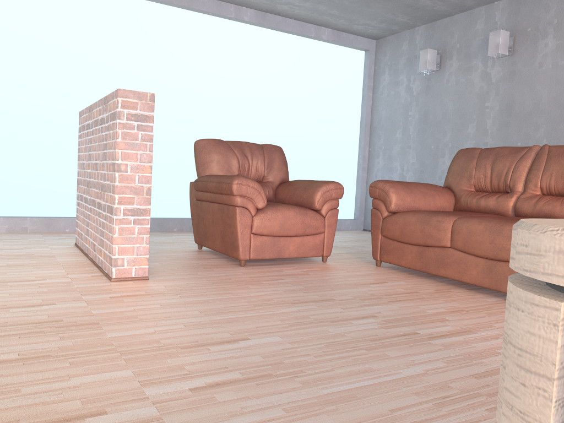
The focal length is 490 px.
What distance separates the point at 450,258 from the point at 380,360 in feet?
5.06

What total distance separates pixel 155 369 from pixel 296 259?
2.32 meters

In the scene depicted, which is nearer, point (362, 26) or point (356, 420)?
point (356, 420)

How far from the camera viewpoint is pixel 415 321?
7.38 feet

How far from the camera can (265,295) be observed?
259 cm

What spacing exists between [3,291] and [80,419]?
1.46 meters

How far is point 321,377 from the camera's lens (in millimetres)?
1548

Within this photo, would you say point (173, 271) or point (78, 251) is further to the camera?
point (78, 251)

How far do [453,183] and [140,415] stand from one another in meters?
3.27

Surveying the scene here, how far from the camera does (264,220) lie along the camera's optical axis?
338 centimetres

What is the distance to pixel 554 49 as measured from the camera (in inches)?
169

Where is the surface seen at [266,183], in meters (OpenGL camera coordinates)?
(-0.13, 0.24, -4.09)

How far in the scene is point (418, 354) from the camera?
71.1 inches

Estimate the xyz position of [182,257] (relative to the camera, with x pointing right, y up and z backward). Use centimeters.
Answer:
(-73, -34, -361)

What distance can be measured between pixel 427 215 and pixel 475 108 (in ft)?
7.45

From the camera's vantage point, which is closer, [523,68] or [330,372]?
[330,372]

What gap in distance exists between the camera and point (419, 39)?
5664mm

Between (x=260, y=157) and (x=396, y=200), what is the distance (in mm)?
1213

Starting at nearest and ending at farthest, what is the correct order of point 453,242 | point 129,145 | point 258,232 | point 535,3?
point 129,145
point 453,242
point 258,232
point 535,3

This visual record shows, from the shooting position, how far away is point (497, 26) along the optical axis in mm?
4789

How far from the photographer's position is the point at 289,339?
1.90 m

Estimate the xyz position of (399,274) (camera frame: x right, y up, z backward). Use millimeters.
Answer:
(823, -439, -3433)

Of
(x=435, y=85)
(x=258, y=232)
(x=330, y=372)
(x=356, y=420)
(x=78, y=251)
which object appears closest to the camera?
(x=356, y=420)
